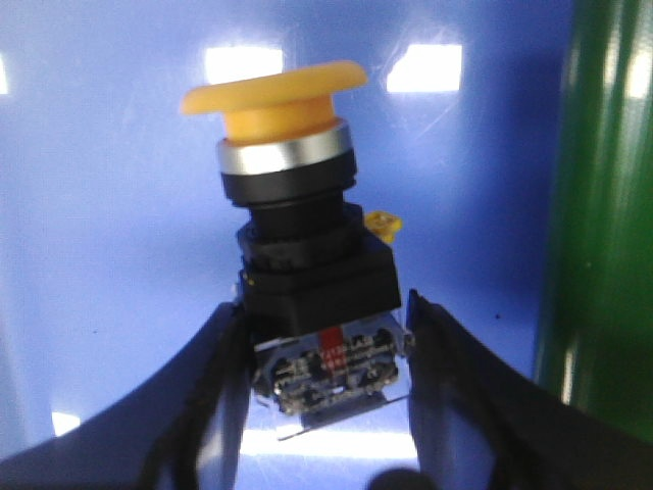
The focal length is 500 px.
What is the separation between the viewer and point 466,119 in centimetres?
15.4

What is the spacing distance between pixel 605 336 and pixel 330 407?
0.200 ft

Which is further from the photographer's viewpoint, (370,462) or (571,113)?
(370,462)

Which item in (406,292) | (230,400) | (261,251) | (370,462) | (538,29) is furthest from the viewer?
(370,462)

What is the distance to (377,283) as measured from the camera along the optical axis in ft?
0.341

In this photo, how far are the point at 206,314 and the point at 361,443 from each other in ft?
0.252

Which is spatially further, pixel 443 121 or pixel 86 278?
pixel 86 278

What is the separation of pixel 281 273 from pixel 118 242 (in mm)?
99

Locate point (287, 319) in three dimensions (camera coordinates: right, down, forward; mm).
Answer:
(-8, 19, 101)

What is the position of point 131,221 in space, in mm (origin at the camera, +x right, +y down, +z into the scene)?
(-67, -1, 174)

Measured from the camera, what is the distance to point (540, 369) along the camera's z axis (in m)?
0.126

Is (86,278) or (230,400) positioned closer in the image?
(230,400)

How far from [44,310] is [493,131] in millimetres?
168

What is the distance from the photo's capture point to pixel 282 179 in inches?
3.84

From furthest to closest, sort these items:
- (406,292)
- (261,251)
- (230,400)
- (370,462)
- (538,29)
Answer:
1. (370,462)
2. (406,292)
3. (538,29)
4. (261,251)
5. (230,400)

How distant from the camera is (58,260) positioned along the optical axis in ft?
0.588

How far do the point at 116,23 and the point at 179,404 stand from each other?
0.416 ft

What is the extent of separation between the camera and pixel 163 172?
0.550 feet

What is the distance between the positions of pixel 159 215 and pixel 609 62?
13.7 cm

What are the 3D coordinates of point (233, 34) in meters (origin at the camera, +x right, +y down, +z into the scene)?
(-0.028, -0.057, 0.153)

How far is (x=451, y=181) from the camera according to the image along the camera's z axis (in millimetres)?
160

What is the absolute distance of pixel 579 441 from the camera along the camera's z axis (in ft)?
0.198

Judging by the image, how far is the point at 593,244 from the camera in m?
0.106
